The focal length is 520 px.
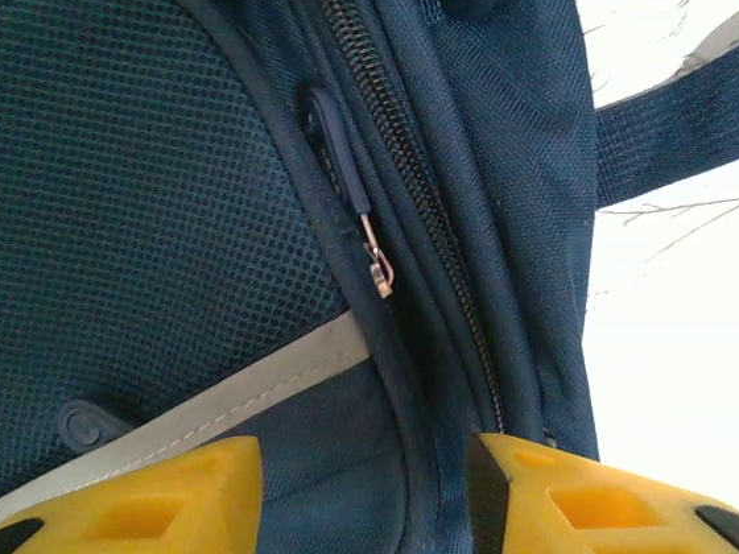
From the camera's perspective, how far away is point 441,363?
0.350 feet

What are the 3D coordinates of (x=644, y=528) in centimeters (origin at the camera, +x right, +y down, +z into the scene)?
(3.2, 3.0, 6.1)

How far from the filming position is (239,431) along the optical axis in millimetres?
106

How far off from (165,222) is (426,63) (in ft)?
0.20

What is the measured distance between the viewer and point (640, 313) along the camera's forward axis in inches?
5.49

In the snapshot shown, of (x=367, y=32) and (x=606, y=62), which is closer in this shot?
(x=367, y=32)

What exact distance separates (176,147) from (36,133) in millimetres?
32

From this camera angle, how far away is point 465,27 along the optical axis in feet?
0.35

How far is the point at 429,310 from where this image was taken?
0.346 feet

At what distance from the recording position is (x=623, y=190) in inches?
5.19

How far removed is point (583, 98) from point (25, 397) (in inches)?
5.47

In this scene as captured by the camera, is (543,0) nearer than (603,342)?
Yes

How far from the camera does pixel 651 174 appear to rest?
0.13 m

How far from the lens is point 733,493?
0.14m

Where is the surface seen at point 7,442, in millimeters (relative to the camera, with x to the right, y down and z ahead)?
(-85, 39, 117)

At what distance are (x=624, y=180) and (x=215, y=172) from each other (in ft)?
0.33

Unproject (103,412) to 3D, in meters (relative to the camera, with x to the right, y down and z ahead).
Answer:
(-0.058, 0.030, 0.111)

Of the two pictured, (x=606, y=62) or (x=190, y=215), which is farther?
(x=606, y=62)

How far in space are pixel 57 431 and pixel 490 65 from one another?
12.5cm

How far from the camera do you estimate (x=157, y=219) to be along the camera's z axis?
0.10 metres
